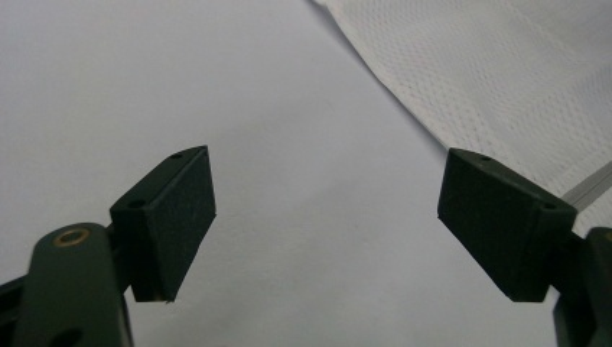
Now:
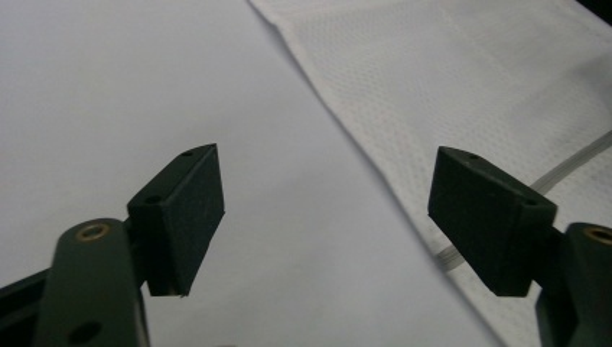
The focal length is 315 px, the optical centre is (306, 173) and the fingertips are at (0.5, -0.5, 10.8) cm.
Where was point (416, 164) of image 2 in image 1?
[482, 137]
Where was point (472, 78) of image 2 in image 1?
[532, 55]
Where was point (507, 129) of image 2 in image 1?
[577, 103]
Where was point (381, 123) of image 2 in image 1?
[440, 98]
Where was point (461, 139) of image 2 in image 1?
[525, 115]
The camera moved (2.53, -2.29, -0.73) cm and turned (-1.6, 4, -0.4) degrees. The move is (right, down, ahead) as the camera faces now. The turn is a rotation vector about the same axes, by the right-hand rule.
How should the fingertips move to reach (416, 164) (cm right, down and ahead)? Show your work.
In image 1: (482, 137)
Lens distortion: small
Without the rotation = (482, 137) rotated by (1.6, -4, 0.4) degrees = (455, 131)
Parallax in x = 455 - 416 = 39 px
Pixels from centre = 455 - 306 = 149 px
Depth = (focal length * move right - pixels from centre * move ahead) / parallax = (315 * 2.53 - 149 * (-0.73)) / 39 = (796.95 - (-108.77)) / 39 = 905.72 / 39 = 23.2 cm
Right of the camera = (x - centre x) * depth / focal length = (416 - 306) * 23.2 / 315 = 8.1 cm
Down from the camera = (y - centre y) * depth / focal length = (164 - 173) * 23.2 / 315 = -0.7 cm
Offset = (right, down, depth) - fingertips = (8.1, -0.7, 23.2) - (0.5, -0.5, 10.8) = (7.6, -0.2, 12.4) cm
Would the fingertips close on that exact spot? no
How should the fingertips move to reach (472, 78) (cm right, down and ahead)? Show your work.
In image 1: (532, 55)
Lens distortion: small
Without the rotation = (532, 55) rotated by (1.6, -4, 0.4) degrees = (503, 52)
Parallax in x = 503 - 472 = 31 px
Pixels from centre = 503 - 306 = 197 px
Depth = (focal length * move right - pixels from centre * move ahead) / parallax = (315 * 2.53 - 197 * (-0.73)) / 31 = (796.95 - (-143.81)) / 31 = 940.76 / 31 = 30.3 cm
Right of the camera: about 16.2 cm
Down from the camera: about -9.3 cm
Offset = (right, down, depth) - fingertips = (16.2, -9.3, 30.3) - (0.5, -0.5, 10.8) = (15.7, -8.8, 19.5) cm
Would the fingertips close on that exact spot? no
